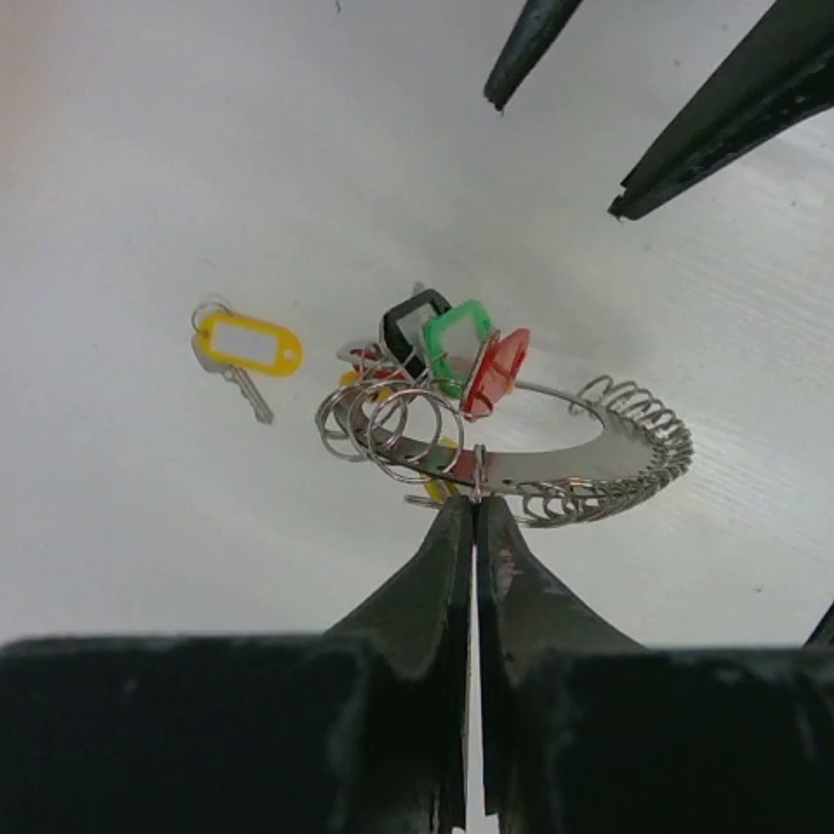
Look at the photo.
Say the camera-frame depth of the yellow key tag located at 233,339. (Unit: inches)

About 12.1 in.

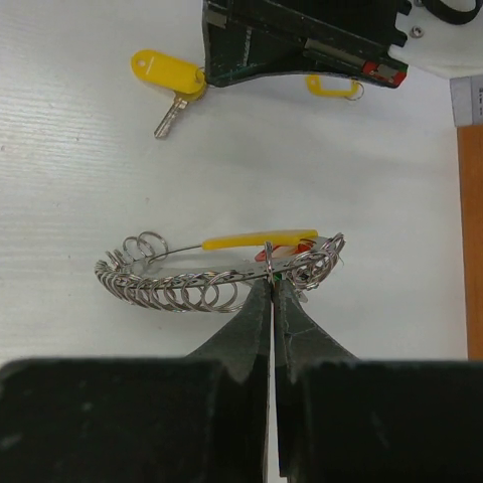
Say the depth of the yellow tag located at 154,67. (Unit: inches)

About 10.1 in.

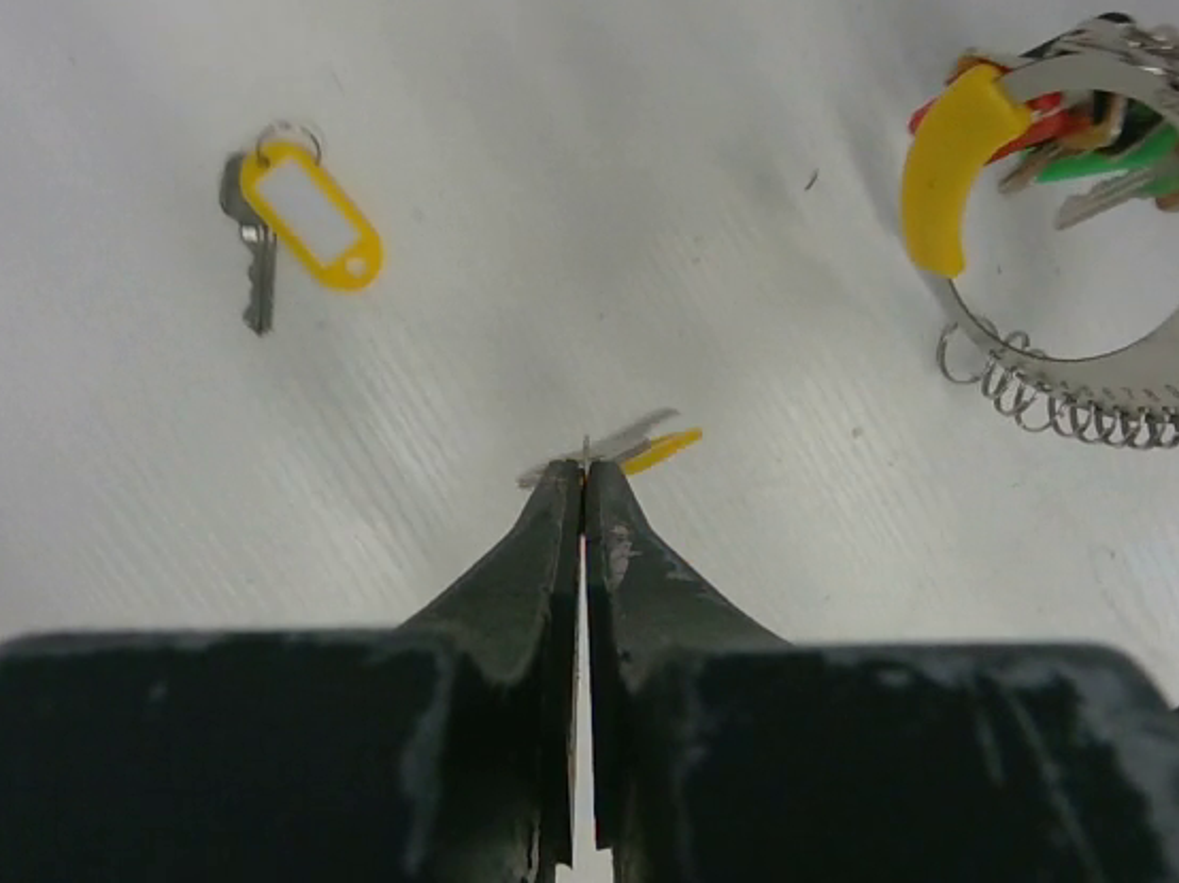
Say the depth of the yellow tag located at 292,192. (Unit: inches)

About 9.4 in.

